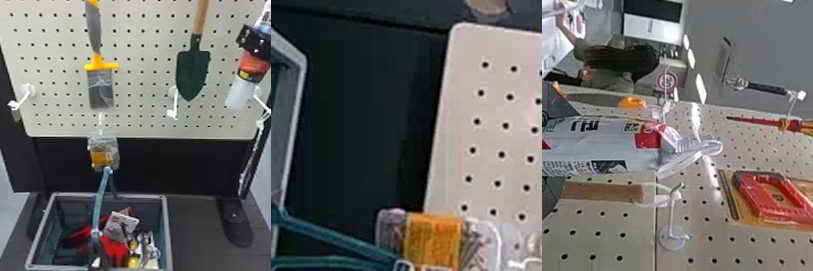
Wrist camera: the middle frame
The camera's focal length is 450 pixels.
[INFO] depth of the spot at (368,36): 51cm
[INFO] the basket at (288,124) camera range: 37cm
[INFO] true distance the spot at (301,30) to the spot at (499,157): 26cm
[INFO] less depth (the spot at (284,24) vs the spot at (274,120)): the spot at (274,120)
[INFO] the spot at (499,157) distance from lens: 46cm
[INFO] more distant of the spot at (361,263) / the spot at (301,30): the spot at (301,30)
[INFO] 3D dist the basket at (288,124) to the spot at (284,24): 20cm
